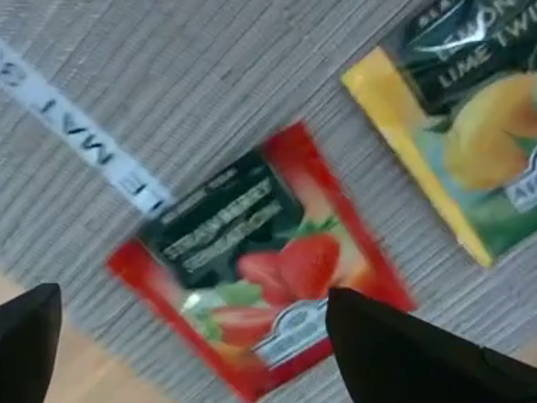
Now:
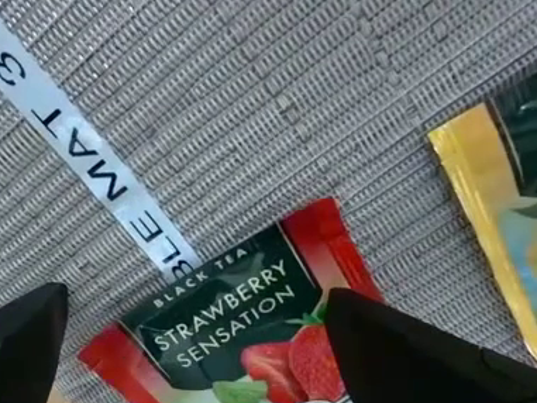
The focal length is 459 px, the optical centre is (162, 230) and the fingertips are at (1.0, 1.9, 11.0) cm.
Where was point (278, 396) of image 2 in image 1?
[272, 297]
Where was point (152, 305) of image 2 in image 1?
[160, 222]
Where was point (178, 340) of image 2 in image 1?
[183, 250]
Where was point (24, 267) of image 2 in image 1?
[41, 231]
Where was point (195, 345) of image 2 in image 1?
[197, 254]
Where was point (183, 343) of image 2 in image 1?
[187, 253]
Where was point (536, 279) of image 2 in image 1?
[457, 184]
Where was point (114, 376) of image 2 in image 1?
[133, 283]
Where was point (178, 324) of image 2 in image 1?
[183, 237]
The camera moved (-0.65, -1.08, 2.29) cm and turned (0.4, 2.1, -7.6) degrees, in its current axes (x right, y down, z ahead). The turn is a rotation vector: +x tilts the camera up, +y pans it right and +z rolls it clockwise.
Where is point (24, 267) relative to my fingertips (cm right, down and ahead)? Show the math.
In image 1: (41, 231)
Lens distortion: small
Without the rotation = (41, 231) rotated by (-0.4, -2.1, 7.6) degrees = (24, 217)
Parallax in y = 217 - 267 = -50 px
Pixels from centre = 217 - 230 = -13 px
Depth = (focal length * move down - pixels from centre * move ahead) / parallax = (459 * (-1.08) - (-13) * 2.29) / (-50) = (-495.72 - (-29.77)) / (-50) = -465.95 / (-50) = 9.3 cm
Right of the camera = (x - centre x) * depth / focal length = (24 - 162) * 9.3 / 459 = -2.8 cm
Down from the camera = (y - centre y) * depth / focal length = (267 - 230) * 9.3 / 459 = 0.7 cm
Offset = (right, down, depth) - fingertips = (-2.8, 0.7, 9.3) - (1.0, 1.9, 11.0) = (-3.8, -1.2, -1.7) cm
Between the fingers? maybe
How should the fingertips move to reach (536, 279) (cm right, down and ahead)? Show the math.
In image 1: (457, 184)
Lens distortion: small
Without the rotation = (457, 184) rotated by (-0.4, -2.1, 7.6) degrees = (437, 226)
Parallax in x = 437 - 536 = -99 px
Pixels from centre = 437 - 162 = 275 px
Depth = (focal length * move right - pixels from centre * move ahead) / parallax = (459 * (-0.65) - 275 * 2.29) / (-99) = (-298.35 - 629.75) / (-99) = -928.1 / (-99) = 9.4 cm
Right of the camera ≈ 7.8 cm
Down from the camera ≈ 1.0 cm
Offset = (right, down, depth) - fingertips = (7.8, 1.0, 9.4) - (1.0, 1.9, 11.0) = (6.8, -0.9, -1.6) cm
Between the fingers? no
